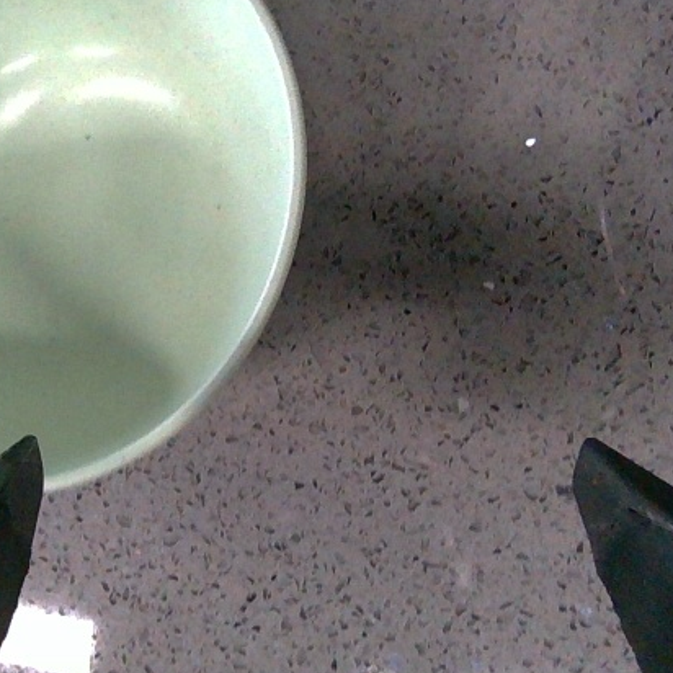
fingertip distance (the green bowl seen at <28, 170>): 137 mm
